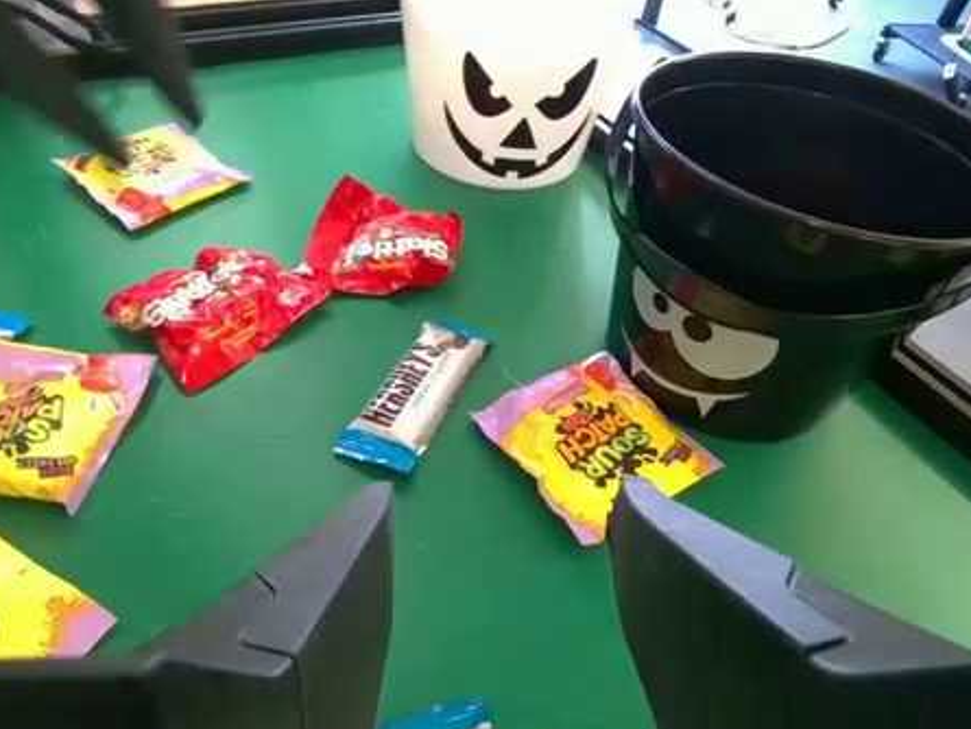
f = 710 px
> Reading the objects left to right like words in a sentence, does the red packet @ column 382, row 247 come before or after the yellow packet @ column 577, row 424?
Before
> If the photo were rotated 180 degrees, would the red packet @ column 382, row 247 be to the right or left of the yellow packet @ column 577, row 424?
Right
